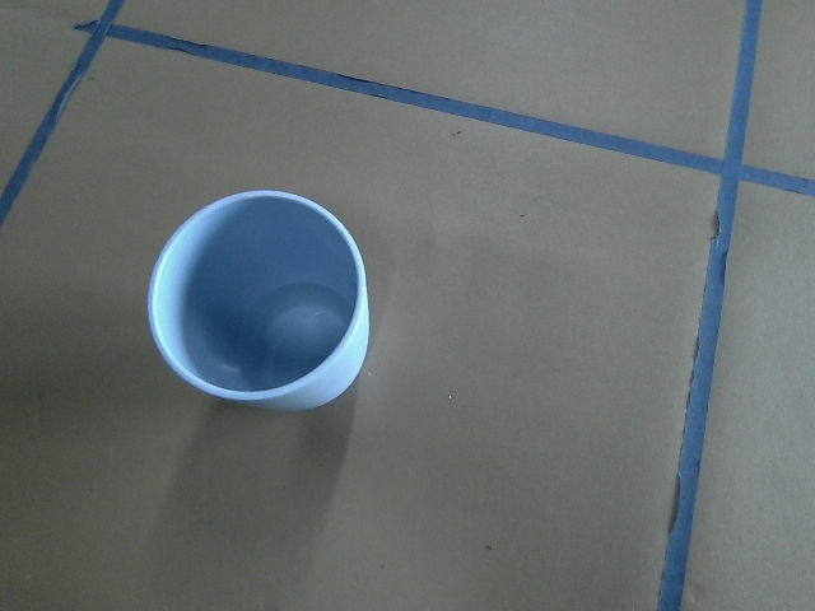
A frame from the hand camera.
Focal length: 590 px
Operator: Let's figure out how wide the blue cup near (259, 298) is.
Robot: 80 mm
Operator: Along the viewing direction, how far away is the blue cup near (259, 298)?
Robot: 301 mm
